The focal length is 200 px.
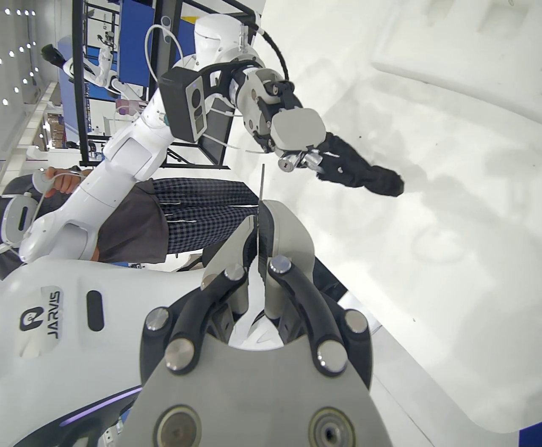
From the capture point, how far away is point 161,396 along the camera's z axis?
0.163 feet

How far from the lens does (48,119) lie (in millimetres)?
4083

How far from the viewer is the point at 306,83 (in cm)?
49.3

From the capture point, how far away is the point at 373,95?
1.255ft

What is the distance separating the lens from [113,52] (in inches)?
102.88

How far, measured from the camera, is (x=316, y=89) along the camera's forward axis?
47.4 cm

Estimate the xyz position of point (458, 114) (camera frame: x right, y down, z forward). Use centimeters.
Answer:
(30.9, -16.0, 29.0)

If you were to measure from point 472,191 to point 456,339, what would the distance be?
259 mm

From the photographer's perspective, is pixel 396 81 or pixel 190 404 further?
pixel 396 81

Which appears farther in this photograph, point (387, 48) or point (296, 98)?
point (387, 48)

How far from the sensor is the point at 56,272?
333 millimetres

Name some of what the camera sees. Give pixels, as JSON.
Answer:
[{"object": "key", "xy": [259, 199]}]

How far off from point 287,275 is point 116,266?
0.482 m

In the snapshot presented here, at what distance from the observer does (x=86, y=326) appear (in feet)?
0.985

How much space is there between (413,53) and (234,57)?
0.285 meters

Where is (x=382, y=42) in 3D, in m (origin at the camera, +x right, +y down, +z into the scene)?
(0.207, -0.298, 0.322)

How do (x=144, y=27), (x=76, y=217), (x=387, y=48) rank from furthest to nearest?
(x=144, y=27) → (x=76, y=217) → (x=387, y=48)

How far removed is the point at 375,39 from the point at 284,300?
20.11 inches
